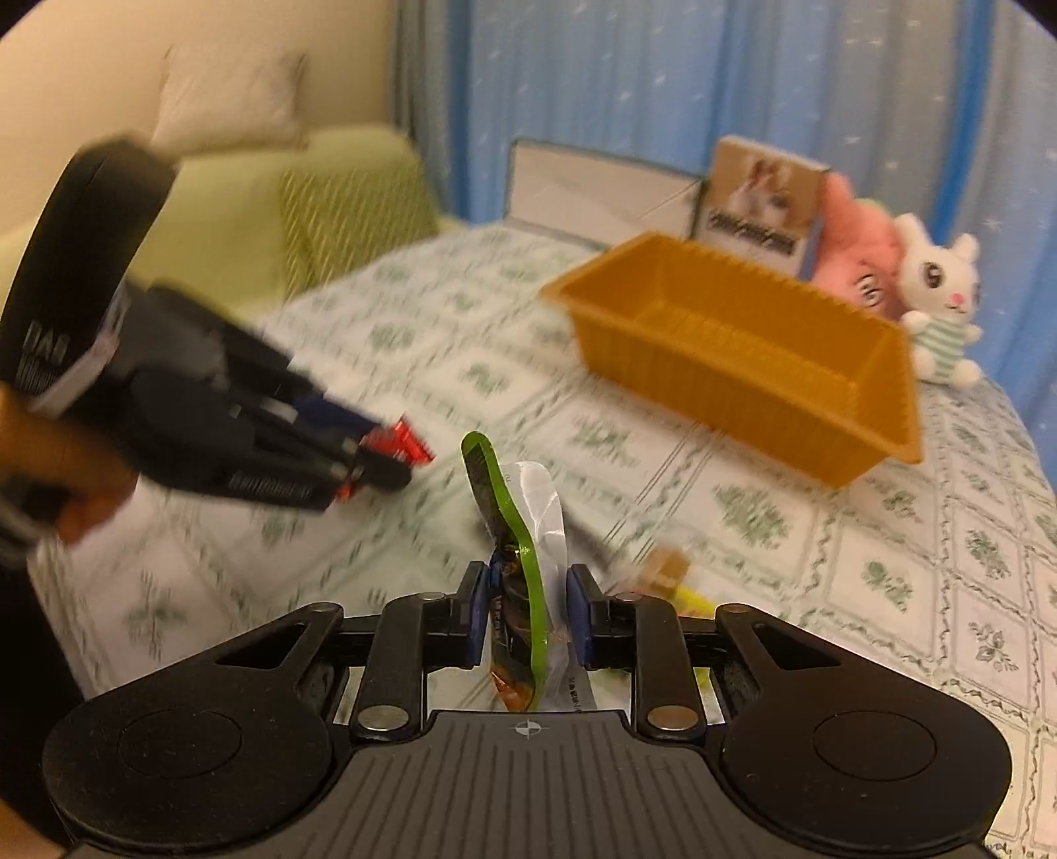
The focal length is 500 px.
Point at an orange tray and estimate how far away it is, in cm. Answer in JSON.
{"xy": [735, 344], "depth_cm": 41.3}
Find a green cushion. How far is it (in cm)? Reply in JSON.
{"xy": [339, 219], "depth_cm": 107.0}
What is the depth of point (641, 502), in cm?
27.0
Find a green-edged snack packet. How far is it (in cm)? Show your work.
Pixel: (537, 672)
Edge pixels: (491, 577), (567, 564)
Apparent size = sqrt((567 - 491)^2 + (577 - 564)^2) = 77 px
Actual size: about 2.0 cm
Distance from the camera = focal length * actual size / apparent size = 500 * 2.0 / 77 = 13.0 cm
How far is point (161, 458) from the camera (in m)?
0.11
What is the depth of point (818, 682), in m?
0.06
